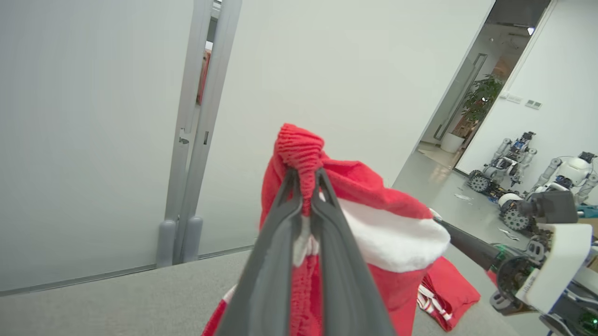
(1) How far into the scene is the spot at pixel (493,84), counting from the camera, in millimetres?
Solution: 3806 millimetres
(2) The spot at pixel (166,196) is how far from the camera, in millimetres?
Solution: 569 millimetres
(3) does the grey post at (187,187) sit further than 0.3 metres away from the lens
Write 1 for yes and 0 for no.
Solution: 1
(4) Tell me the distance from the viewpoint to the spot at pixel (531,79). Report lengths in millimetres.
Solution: 3089 millimetres
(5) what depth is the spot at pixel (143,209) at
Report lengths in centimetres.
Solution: 55 centimetres
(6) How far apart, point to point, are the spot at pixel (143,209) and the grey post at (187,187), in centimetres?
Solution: 11 centimetres
